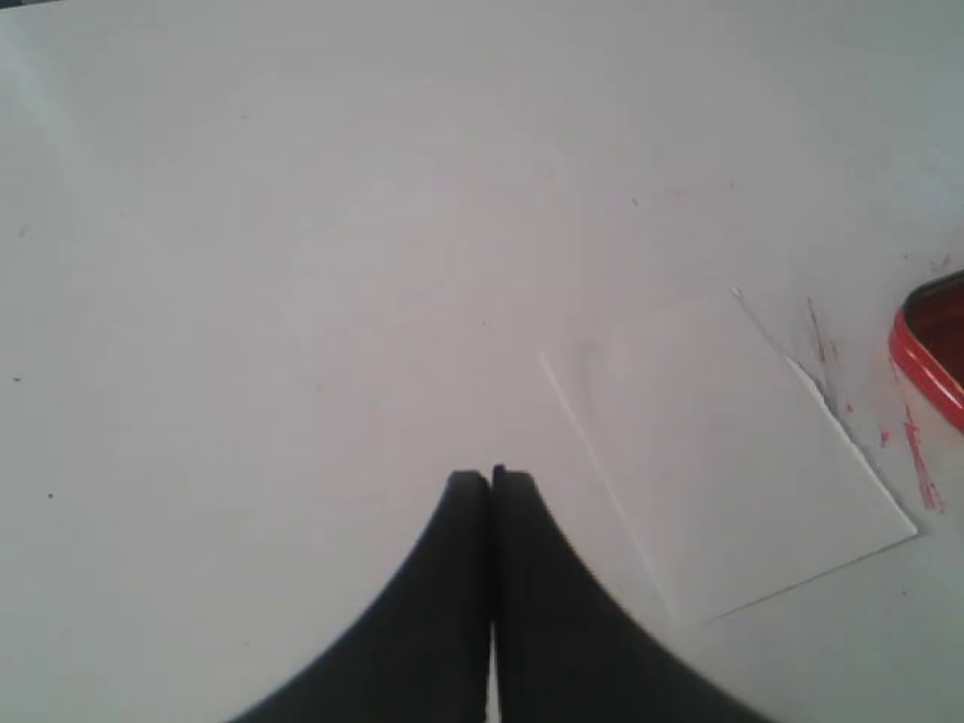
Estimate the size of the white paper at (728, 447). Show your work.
True size ≈ 13.7 cm
Opposite edges: (659, 313), (798, 582)
Size in the image = √((798 - 659)² + (582 - 313)²) = 303 px
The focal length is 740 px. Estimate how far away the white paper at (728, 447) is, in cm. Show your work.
Distance = focal length × true size / size in the image = 740 × 13.7 / 303 = 33.5 cm
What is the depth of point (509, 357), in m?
0.358
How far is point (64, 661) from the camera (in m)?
0.281
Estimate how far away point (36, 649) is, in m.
0.284
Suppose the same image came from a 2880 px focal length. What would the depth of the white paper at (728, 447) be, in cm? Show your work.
Distance = focal length × true size / size in the image = 2880 × 13.7 / 303 = 130.2 cm
